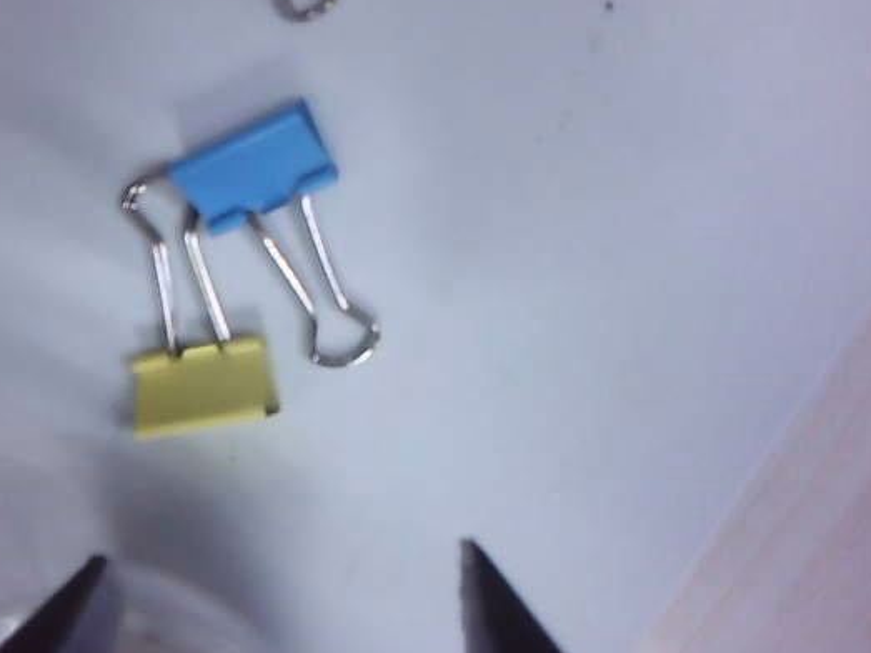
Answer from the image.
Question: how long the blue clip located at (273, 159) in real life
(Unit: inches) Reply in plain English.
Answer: Measured along its longest side, the blue clip located at (273, 159) is about 1.0in.

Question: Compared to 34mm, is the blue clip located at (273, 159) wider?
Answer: No

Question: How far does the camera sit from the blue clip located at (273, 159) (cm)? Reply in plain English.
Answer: Looking through the camera, the blue clip located at (273, 159) is about 13.0cm away.

